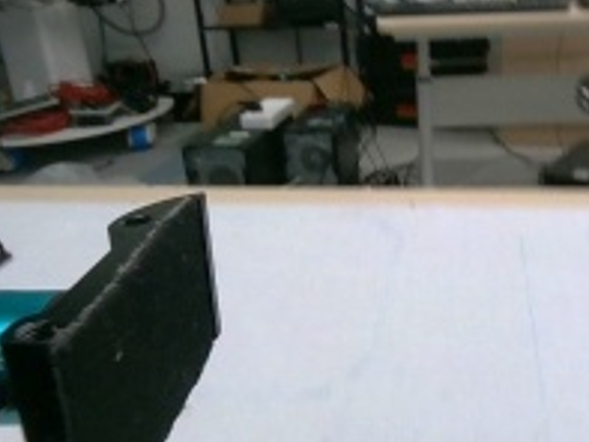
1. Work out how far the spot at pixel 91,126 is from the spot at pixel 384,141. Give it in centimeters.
I get 124.0 cm.
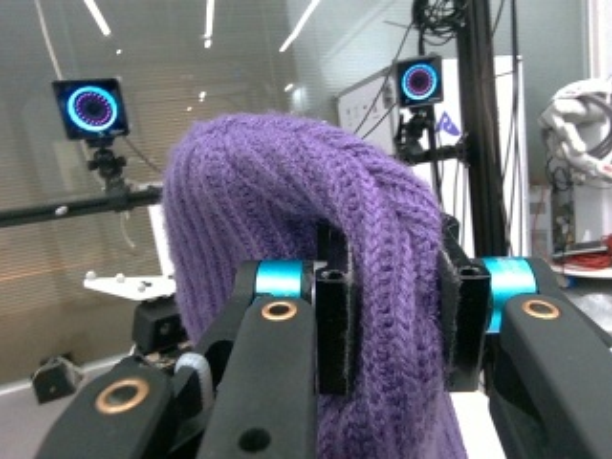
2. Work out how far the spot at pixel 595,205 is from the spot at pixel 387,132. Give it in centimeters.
I get 153.8 cm.
